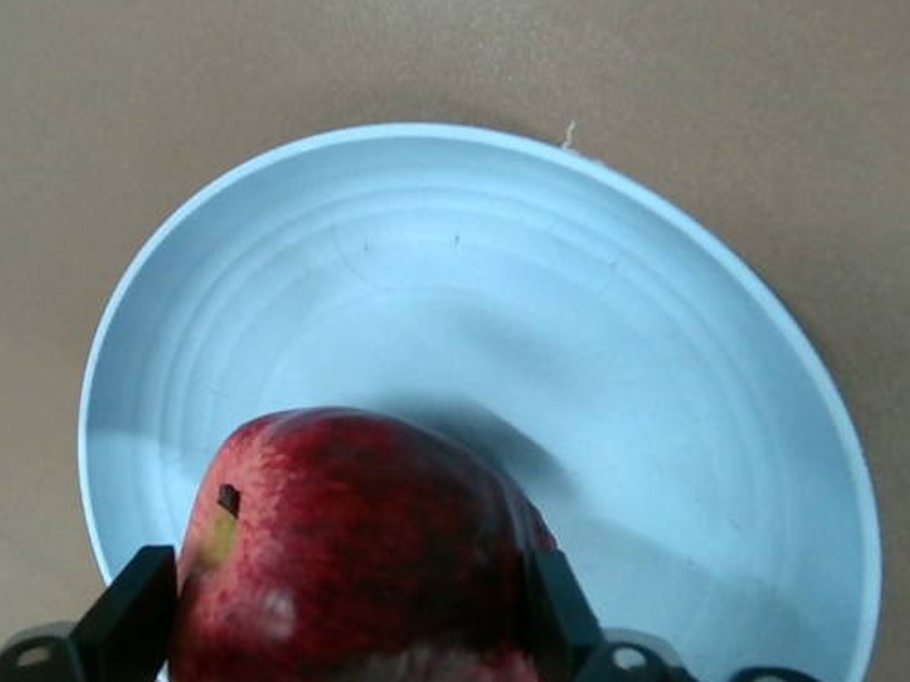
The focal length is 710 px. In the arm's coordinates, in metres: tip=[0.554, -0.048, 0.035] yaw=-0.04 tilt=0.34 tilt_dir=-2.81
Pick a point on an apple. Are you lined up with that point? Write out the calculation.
Apple: at (350, 619)
Where the gripper would land: (351, 598)
Error right in the picture: about 0.012 m
Error up in the picture: about 0.018 m, after correcting for the viewing angle (in raw pixels, the point is below the landing spot)
Picture right, in the arm's axes = (cos(yaw), sin(yaw)) = (cos(-0.04), sin(-0.04)) = (0.999, -0.040)
Picture up, in the arm's axes = (-sin(yaw), cos(yaw)) = (0.040, 0.999)
Move = error right * picture right + error up * picture up = 0.012 * (0.999, -0.040) + 0.018 * (0.040, 0.999) = (0.013, 0.018) m
Goal = tip + move = (0.554, -0.048) + (0.013, 0.018) = (0.567, -0.030) m
Length of the move = sqrt(0.013^2 + 0.018^2) = 0.022 m
Lined up (within 0.02 m)? 0.022 >= 0.02, so no
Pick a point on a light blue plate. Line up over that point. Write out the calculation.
Light blue plate: at (481, 286)
Where the gripper would land: (351, 598)
Error right in the picture: about 0.023 m
Error up in the picture: about 0.070 m
Picture right, in the arm's axes = (cos(yaw), sin(yaw)) = (cos(-0.04), sin(-0.04)) = (0.999, -0.040)
Picture up, in the arm's axes = (-sin(yaw), cos(yaw)) = (0.040, 0.999)
Move = error right * picture right + error up * picture up = 0.023 * (0.999, -0.040) + 0.070 * (0.040, 0.999) = (0.026, 0.069) m
Goal = tip + move = (0.554, -0.048) + (0.026, 0.069) = (0.580, 0.021) m
Length of the move = sqrt(0.026^2 + 0.069^2) = 0.074 m
Lined up before moving (within 0.02 m)? 0.074 >= 0.02, so no
